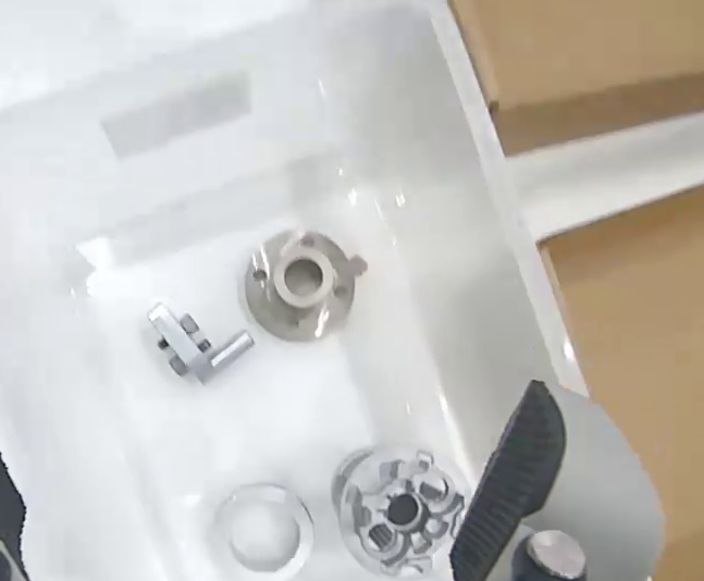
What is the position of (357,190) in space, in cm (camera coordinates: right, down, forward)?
(0.0, -5.2, 29.6)

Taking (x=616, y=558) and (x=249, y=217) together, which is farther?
(x=249, y=217)

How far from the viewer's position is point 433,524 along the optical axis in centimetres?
22.2

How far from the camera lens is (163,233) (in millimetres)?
267

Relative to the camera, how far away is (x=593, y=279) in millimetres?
328

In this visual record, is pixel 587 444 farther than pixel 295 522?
No

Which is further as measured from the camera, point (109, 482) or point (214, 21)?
point (214, 21)

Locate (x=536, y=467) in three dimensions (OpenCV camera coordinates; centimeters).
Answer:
(3.0, 3.0, 8.9)

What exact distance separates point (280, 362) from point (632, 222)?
0.727ft

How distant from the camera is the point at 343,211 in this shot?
0.293 m

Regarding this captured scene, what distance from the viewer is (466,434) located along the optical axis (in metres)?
0.284

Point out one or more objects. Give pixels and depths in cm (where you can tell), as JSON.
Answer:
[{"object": "slotted hub", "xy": [400, 520], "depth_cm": 22.1}, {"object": "plain ring", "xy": [262, 529]}, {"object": "flanged hub", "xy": [301, 282], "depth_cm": 26.9}, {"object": "clear plastic bin", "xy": [466, 99]}, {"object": "L-shaped bracket", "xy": [193, 342], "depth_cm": 25.4}]

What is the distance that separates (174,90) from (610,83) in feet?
0.850

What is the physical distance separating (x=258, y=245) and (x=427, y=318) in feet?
0.318

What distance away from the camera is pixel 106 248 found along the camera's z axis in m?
0.259

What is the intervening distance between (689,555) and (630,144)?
0.785 feet

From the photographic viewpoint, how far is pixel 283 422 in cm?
27.0

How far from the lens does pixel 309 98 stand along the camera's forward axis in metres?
0.239
